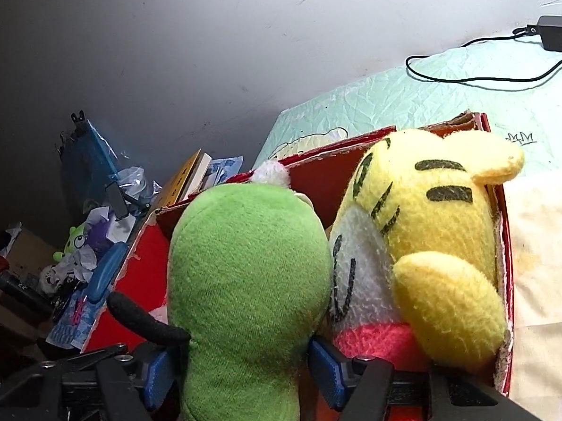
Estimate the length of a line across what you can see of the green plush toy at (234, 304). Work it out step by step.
Real span ≈ 5.9 cm
Edge pixels: (167, 304), (327, 304)
Apparent span = 327 - 167 = 160 px
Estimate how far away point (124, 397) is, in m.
0.073
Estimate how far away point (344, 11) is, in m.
0.418
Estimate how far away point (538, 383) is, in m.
0.149
